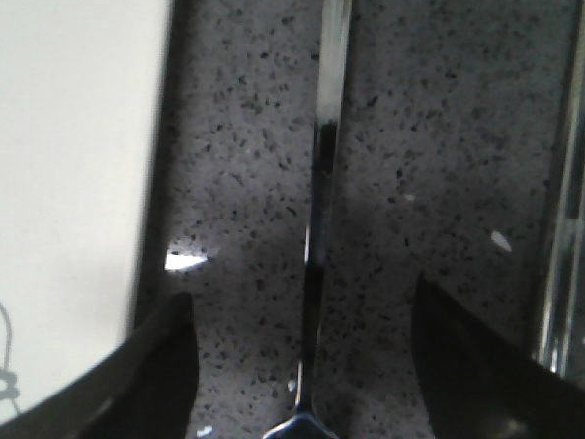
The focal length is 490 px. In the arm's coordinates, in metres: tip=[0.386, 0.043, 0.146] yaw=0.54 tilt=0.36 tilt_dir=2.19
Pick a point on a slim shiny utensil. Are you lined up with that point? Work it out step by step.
Slim shiny utensil: at (336, 4)
Going straight down, the gripper lands at: (309, 294)
Offset right in the image ≈ 0.010 m
Offset up in the image ≈ 0.087 m
Image right, in the arm's axes = (cos(yaw), sin(yaw)) = (cos(0.54), sin(0.54)) = (0.858, 0.514)
Image up, in the arm's axes = (-sin(yaw), cos(yaw)) = (-0.514, 0.858)
Move = offset right × image right + offset up × image up = 0.010 × (0.858, 0.514) + 0.087 × (-0.514, 0.858) = (-0.036, 0.080) m
Target = tip + move = (0.386, 0.043) + (-0.036, 0.080) = (0.350, 0.123) m
Distance to move = √((-0.036)² + 0.080²) = 0.088 m
Lined up (within 0.02 m)? 0.088 ≥ 0.02, so no
